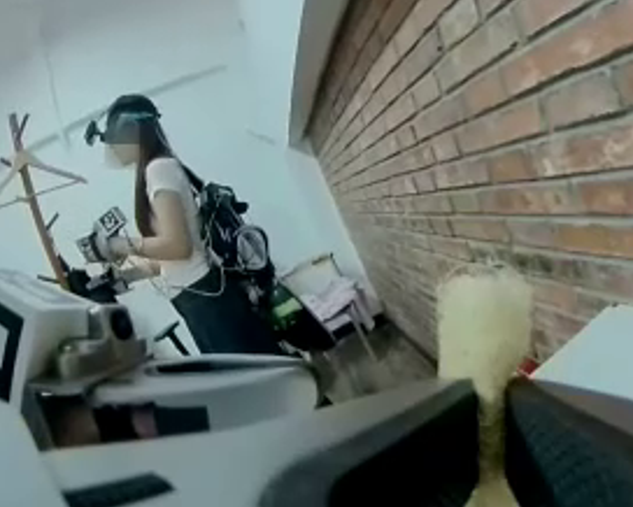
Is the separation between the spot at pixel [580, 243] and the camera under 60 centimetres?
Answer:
yes
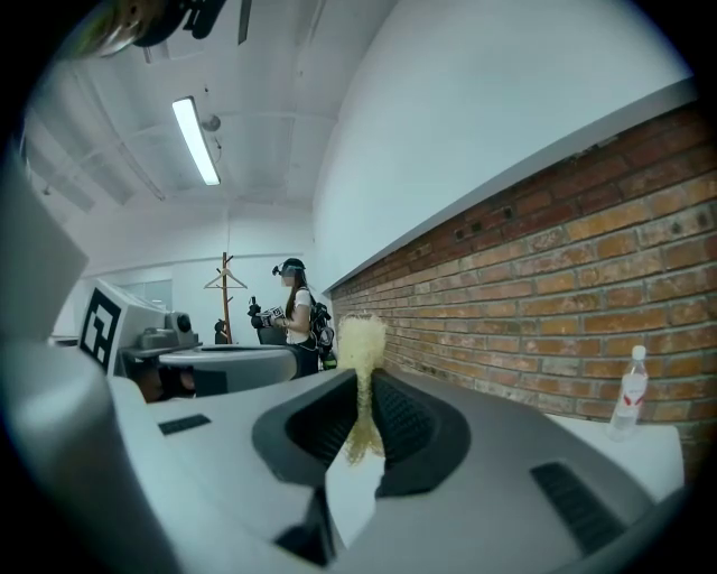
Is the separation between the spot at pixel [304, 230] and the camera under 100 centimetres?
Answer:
no
